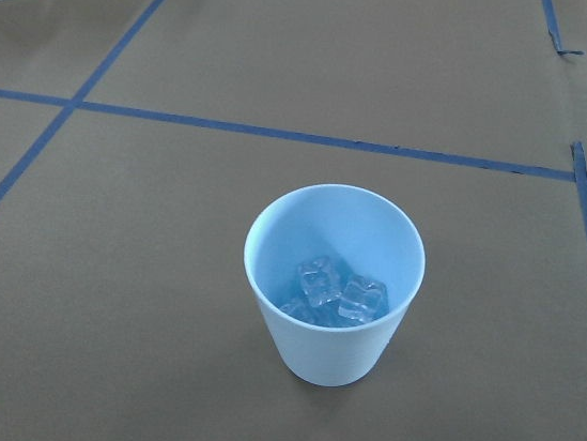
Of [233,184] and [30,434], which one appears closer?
[30,434]

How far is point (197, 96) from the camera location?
0.428 metres

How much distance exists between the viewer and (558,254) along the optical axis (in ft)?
1.026

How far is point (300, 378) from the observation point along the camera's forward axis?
264 mm

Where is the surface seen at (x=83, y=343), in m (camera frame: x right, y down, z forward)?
(-0.117, 0.069, 0.281)

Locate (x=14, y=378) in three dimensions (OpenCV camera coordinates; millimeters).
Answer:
(-149, 84, 269)

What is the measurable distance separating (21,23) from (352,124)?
0.359 meters

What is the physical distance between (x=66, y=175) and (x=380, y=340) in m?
0.270

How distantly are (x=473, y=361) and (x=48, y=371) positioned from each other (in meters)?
0.230

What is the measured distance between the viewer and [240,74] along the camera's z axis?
44.8 centimetres

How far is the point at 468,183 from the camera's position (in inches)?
13.99

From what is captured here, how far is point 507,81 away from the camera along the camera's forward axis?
43.5cm

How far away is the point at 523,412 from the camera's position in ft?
0.815

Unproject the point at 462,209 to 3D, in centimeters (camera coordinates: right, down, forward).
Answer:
(11.7, -0.8, 33.9)

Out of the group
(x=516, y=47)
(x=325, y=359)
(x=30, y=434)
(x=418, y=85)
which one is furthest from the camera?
(x=516, y=47)

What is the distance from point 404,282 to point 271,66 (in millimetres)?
291

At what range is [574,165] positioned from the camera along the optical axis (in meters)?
0.365

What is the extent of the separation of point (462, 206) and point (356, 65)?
0.182 m

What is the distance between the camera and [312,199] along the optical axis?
23.7 cm

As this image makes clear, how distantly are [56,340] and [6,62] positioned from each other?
0.307 metres

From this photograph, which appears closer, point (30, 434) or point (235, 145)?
point (30, 434)

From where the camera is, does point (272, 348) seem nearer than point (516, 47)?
Yes

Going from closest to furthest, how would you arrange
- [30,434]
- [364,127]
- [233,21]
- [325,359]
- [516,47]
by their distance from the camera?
[325,359]
[30,434]
[364,127]
[516,47]
[233,21]
